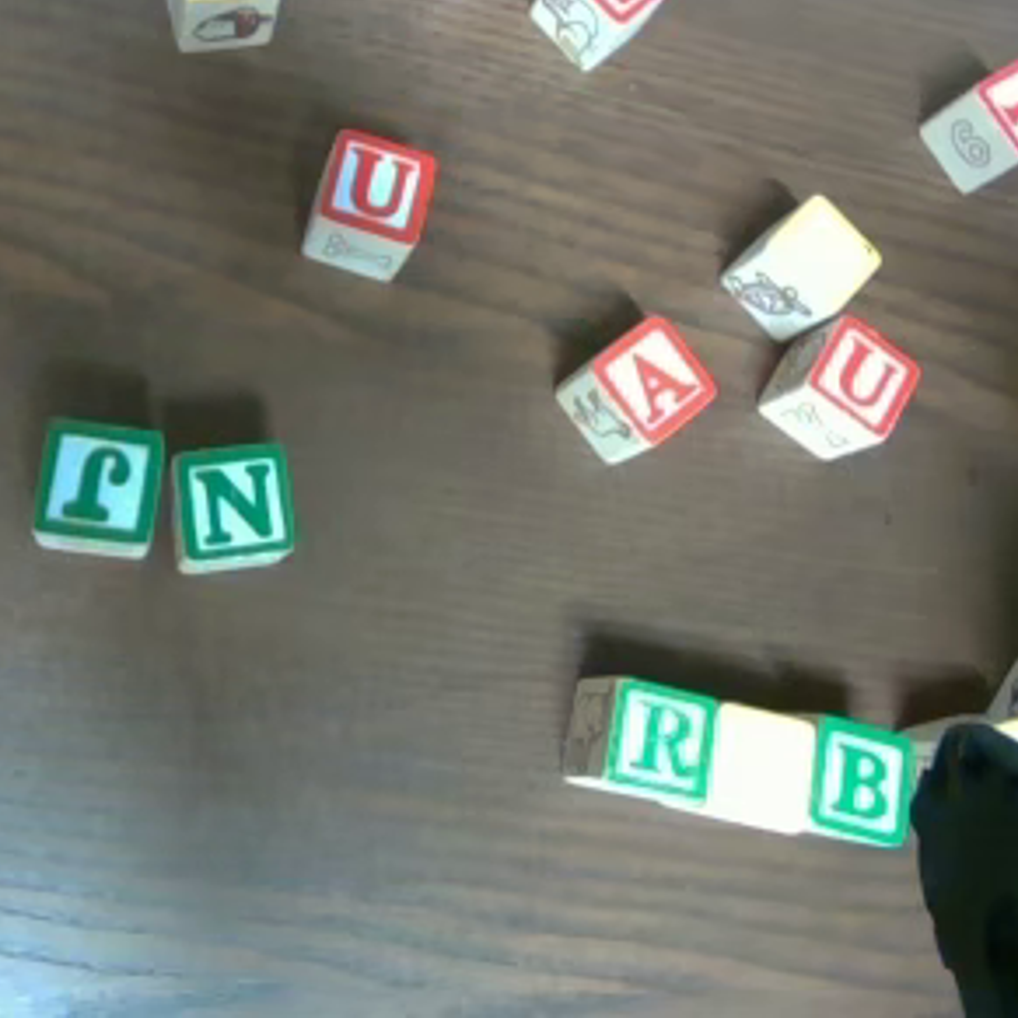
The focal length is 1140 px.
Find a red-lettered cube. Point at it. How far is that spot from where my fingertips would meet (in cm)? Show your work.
Where the fingertips would meet: at (345, 792), depth ≈ 9.5 cm
Red-lettered cube: at (376, 183), depth ≈ 33.0 cm
Ahead = object depth − fingertip depth = 33.0 − 9.5 = 23.5 cm
Right of the fingertips ≈ 0.6 cm
Down from the fingertips ≈ -9.3 cm
Straight-line distance = √(ahead² + right² + down²) = √(23.5² + 0.6² + (-9.3)²) = 25.3 cm
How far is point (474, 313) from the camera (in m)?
0.36
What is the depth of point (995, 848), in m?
0.08
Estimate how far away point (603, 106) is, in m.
0.39
